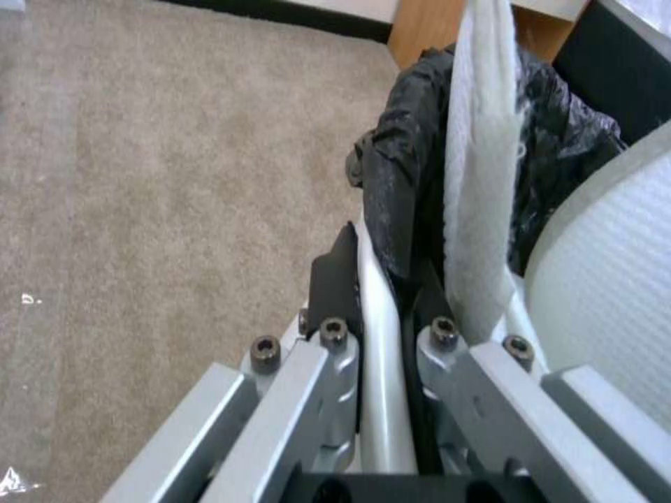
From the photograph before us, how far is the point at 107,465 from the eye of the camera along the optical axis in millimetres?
382

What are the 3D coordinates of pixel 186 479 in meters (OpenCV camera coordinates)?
(-0.027, 0.032, 0.063)

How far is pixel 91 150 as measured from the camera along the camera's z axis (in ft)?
1.901

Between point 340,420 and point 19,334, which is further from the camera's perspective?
point 19,334

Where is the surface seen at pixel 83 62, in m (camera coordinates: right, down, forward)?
(-0.504, -0.285, 0.675)

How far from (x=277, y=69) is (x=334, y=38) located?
28.1cm

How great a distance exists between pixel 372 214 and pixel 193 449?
0.078m

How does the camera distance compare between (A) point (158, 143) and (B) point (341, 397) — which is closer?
(B) point (341, 397)

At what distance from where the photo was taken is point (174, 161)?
62.6cm

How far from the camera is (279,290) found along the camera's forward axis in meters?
0.564

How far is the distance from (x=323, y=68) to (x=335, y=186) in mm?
361

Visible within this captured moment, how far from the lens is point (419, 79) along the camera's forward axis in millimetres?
137

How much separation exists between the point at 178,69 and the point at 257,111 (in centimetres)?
18.7

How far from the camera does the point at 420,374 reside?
95mm

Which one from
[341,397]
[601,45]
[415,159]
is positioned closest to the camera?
[341,397]

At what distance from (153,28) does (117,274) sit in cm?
53.6

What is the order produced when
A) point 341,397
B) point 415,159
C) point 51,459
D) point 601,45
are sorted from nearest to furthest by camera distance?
point 341,397
point 415,159
point 51,459
point 601,45

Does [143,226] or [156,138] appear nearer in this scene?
[143,226]

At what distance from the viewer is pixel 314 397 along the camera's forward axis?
7.5 centimetres

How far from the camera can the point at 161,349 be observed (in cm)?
46.1

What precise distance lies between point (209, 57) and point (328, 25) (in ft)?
1.363

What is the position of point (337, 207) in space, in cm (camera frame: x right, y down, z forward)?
(0.6, -6.8, 70.3)

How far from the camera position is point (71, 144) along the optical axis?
0.574m
